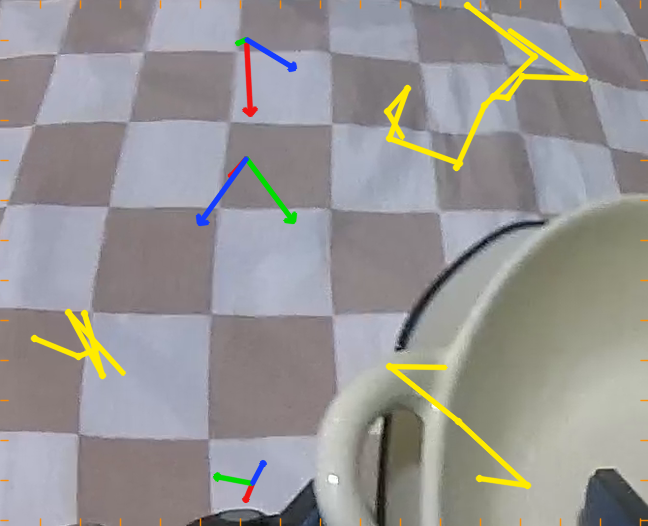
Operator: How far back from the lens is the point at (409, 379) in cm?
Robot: 14.6
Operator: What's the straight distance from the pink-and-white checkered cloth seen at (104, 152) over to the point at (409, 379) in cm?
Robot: 16.2
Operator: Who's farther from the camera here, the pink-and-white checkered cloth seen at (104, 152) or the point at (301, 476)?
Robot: pink-and-white checkered cloth seen at (104, 152)
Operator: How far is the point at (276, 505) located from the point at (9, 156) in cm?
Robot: 16.3
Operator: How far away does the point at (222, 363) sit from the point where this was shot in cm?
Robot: 21.6
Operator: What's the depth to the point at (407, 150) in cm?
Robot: 26.8
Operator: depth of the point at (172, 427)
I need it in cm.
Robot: 20.4
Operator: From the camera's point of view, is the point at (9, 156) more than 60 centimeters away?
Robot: No.
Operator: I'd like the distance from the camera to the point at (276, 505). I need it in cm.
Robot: 19.3
